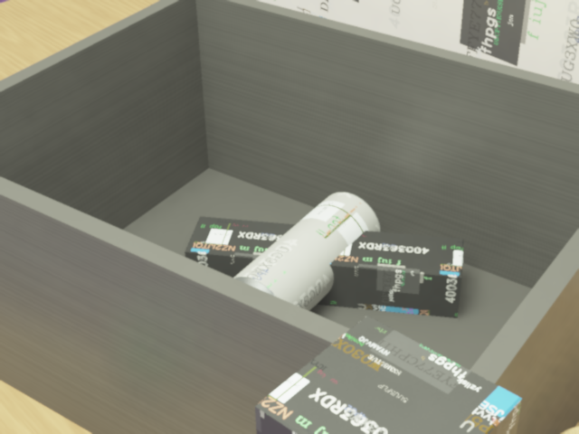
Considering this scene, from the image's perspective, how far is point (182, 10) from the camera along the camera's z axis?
0.78 metres

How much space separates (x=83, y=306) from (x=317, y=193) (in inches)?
11.98

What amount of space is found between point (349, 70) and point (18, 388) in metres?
0.33

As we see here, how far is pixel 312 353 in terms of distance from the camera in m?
0.45

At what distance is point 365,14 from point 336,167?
420 mm

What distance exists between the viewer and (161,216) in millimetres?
816

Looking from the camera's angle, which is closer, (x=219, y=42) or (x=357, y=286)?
(x=357, y=286)

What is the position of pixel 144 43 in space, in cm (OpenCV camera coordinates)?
(-11.2, -13.3, 75.0)

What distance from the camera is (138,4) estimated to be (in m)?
1.20

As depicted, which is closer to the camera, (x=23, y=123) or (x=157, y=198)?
(x=23, y=123)

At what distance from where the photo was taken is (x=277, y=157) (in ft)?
2.69

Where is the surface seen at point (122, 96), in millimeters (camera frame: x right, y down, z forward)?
(-128, -93, 749)

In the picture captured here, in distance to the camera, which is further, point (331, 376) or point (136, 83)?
point (136, 83)

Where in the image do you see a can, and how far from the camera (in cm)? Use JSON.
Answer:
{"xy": [310, 250], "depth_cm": 69.0}

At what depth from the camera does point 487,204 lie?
716 millimetres

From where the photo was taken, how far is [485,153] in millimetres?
694

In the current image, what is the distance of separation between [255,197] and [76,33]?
415mm

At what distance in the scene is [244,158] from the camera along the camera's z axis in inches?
33.20
